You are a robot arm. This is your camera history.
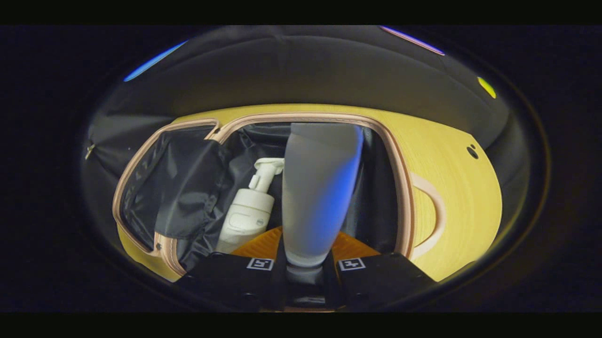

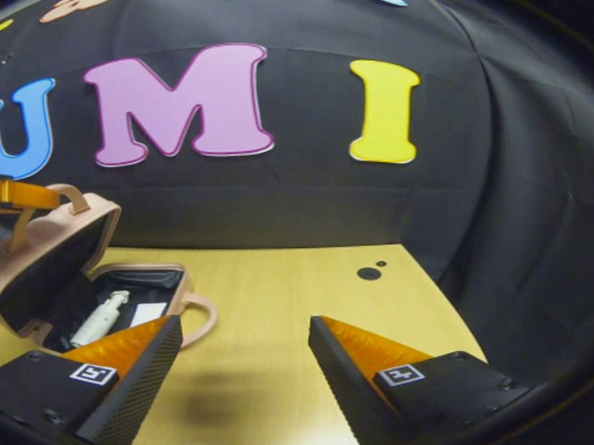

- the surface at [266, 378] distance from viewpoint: 294 mm
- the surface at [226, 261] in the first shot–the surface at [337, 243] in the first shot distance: 85 mm
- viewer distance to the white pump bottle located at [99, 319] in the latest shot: 309 mm
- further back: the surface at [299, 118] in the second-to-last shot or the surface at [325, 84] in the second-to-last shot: The surface at [325, 84] in the second-to-last shot
